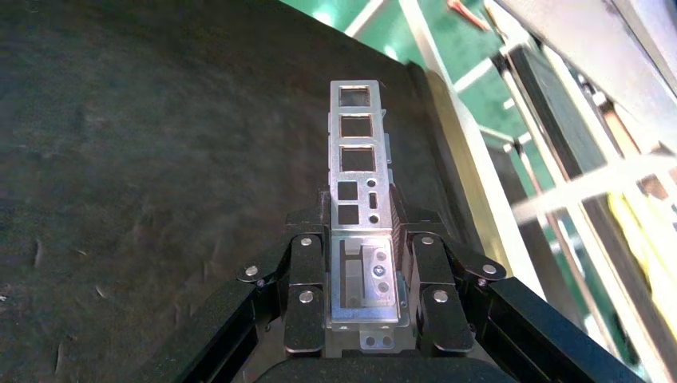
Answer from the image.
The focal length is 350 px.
- more distant of the surface at <619, 215> / the surface at <267, 162>: the surface at <619, 215>
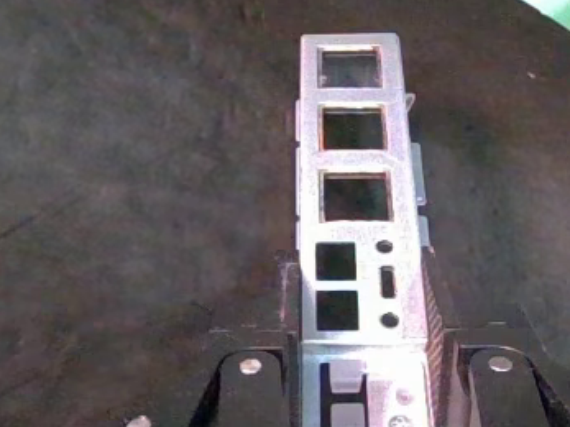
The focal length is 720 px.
- more distant of the surface at <373, 284> / the surface at <556, 33>: the surface at <556, 33>
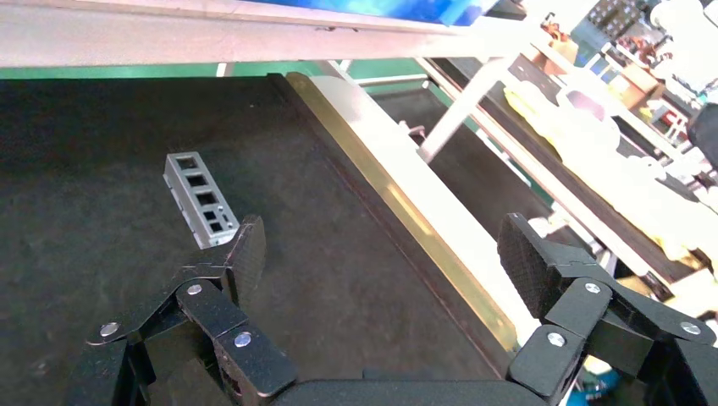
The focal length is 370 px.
- more distant of the surface at <495, 167> / the surface at <227, 326>: the surface at <495, 167>
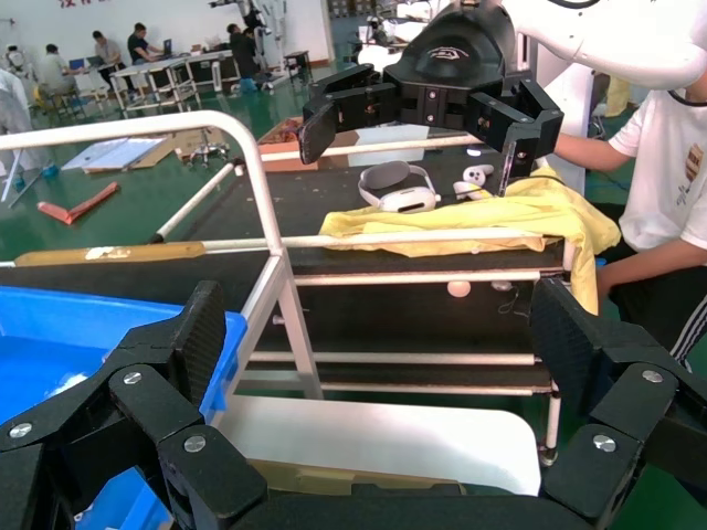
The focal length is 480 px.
- more distant of the surface at <393, 305> / the surface at <281, 447>: the surface at <393, 305>
